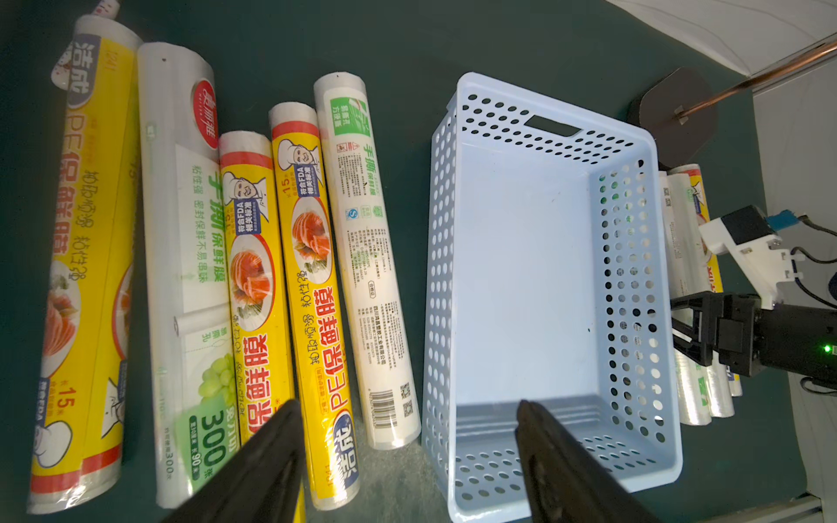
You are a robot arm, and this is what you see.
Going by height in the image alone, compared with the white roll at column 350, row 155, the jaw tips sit lower.
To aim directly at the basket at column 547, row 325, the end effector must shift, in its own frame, down.
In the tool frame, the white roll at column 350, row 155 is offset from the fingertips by 5.4 centimetres to the left, 4.5 centimetres up and 19.3 centimetres forward.
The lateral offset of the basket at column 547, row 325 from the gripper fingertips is 15.4 centimetres to the right.
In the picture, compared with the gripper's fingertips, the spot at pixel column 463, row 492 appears lower.
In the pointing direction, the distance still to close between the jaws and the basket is 20.5 centimetres.
